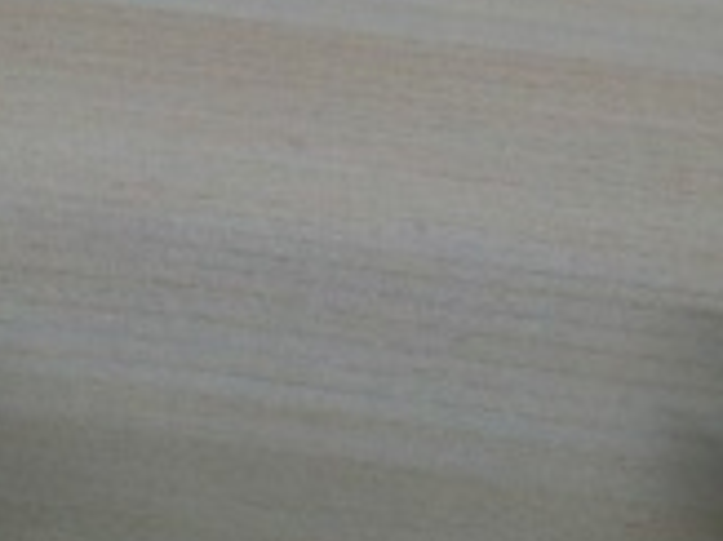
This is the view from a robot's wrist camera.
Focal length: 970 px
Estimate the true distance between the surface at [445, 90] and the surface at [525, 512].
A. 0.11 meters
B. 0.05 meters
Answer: B
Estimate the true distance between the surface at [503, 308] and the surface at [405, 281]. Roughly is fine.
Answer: 0.01 meters
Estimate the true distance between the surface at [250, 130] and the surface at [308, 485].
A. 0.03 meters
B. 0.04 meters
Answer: B
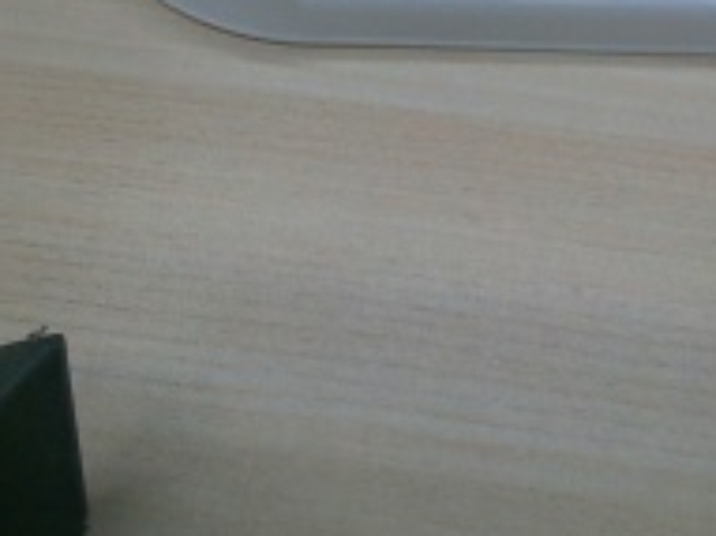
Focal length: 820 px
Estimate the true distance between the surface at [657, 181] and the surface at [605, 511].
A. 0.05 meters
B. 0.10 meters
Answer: A
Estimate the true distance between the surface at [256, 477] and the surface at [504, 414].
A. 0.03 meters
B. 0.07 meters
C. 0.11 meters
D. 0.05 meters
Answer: A
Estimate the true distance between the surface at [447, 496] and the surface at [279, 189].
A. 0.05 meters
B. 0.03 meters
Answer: A
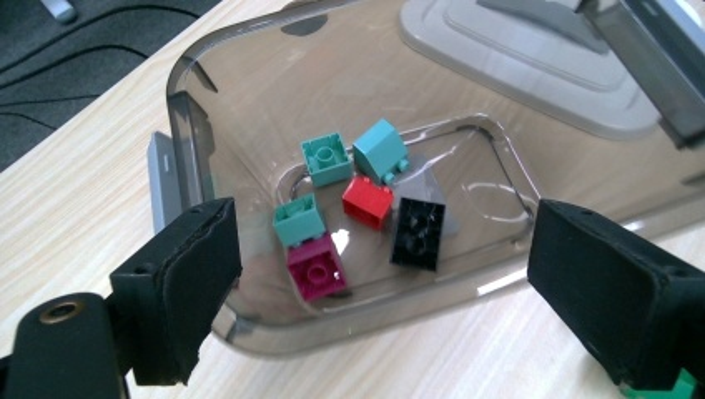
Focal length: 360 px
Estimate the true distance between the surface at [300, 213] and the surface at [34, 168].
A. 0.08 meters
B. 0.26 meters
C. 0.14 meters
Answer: B
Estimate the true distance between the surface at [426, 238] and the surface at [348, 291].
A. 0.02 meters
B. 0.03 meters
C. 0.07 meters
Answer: C
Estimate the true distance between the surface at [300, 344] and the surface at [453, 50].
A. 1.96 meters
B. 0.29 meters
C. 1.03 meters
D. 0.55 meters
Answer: B
